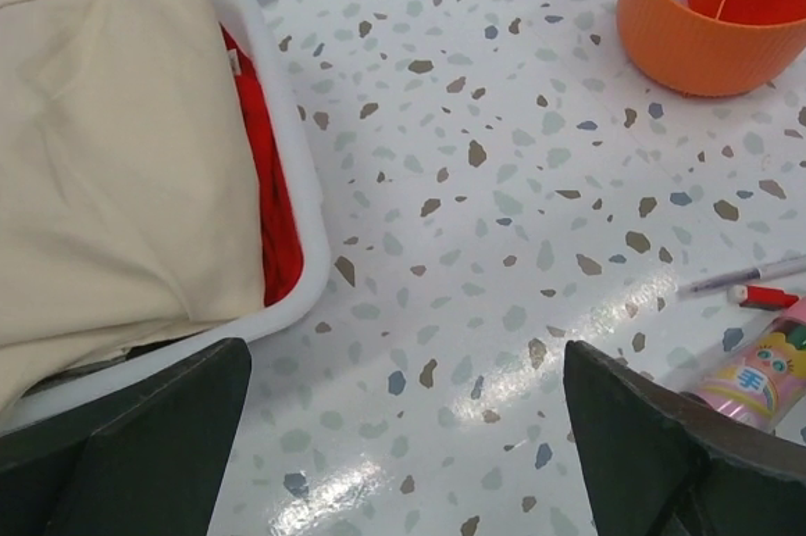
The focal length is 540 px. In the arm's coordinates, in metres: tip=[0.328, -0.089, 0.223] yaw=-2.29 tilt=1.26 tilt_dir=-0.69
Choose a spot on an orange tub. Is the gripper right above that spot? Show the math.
Orange tub: at (717, 56)
Going straight down, the gripper lands at: (450, 437)
Gap right in the image ~ 0.193 m
Gap up in the image ~ 0.242 m
Image right, in the arm's axes = (cos(yaw), sin(yaw)) = (cos(-2.29), sin(-2.29)) = (-0.659, -0.752)
Image up, in the arm's axes = (-sin(yaw), cos(yaw)) = (0.752, -0.659)
Move = gap right * image right + gap up * image up = 0.193 * (-0.659, -0.752) + 0.242 * (0.752, -0.659) = (0.055, -0.305) m
Target = tip + move = (0.328, -0.089) + (0.055, -0.305) = (0.383, -0.394) m
Distance to move = sqrt(0.055**2 + (-0.305)**2) = 0.310 m
Lined up (within 0.02 m)? 0.310 >= 0.02, so no
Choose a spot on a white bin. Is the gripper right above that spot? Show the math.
White bin: at (293, 188)
Going straight down, the gripper lands at: (450, 437)
Gap right in the image ~ -0.080 m
Gap up in the image ~ 0.124 m
Image right, in the arm's axes = (cos(yaw), sin(yaw)) = (cos(-2.29), sin(-2.29)) = (-0.659, -0.752)
Image up, in the arm's axes = (-sin(yaw), cos(yaw)) = (0.752, -0.659)
Move = gap right * image right + gap up * image up = -0.080 * (-0.659, -0.752) + 0.124 * (0.752, -0.659) = (0.146, -0.022) m
Target = tip + move = (0.328, -0.089) + (0.146, -0.022) = (0.474, -0.111) m
Distance to move = sqrt(0.146**2 + (-0.022)**2) = 0.148 m
Lined up (within 0.02 m)? 0.148 >= 0.02, so no
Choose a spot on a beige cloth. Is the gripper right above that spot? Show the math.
Beige cloth: at (106, 146)
Going straight down, the gripper lands at: (450, 437)
Gap right in the image ~ -0.171 m
Gap up in the image ~ 0.133 m
Image right, in the arm's axes = (cos(yaw), sin(yaw)) = (cos(-2.29), sin(-2.29)) = (-0.659, -0.752)
Image up, in the arm's axes = (-sin(yaw), cos(yaw)) = (0.752, -0.659)
Move = gap right * image right + gap up * image up = -0.171 * (-0.659, -0.752) + 0.133 * (0.752, -0.659) = (0.213, 0.041) m
Target = tip + move = (0.328, -0.089) + (0.213, 0.041) = (0.541, -0.048) m
Distance to move = sqrt(0.213**2 + 0.041**2) = 0.217 m
Lined up (within 0.02 m)? 0.217 >= 0.02, so no
